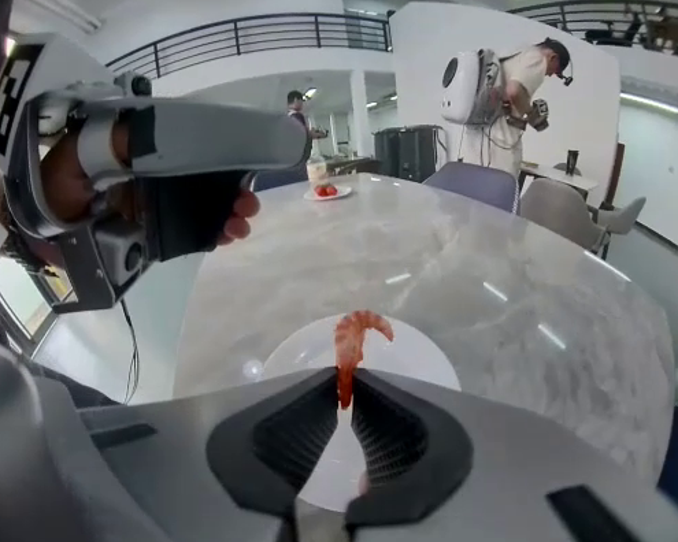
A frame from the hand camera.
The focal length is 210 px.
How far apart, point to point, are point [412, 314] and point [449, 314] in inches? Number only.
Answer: 1.6
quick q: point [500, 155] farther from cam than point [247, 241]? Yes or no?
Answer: yes
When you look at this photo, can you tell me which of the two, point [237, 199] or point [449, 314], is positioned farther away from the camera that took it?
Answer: point [449, 314]
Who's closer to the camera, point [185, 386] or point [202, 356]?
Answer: point [185, 386]
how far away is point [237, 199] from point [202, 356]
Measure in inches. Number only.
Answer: 6.8
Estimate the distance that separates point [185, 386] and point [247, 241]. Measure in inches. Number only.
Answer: 12.4
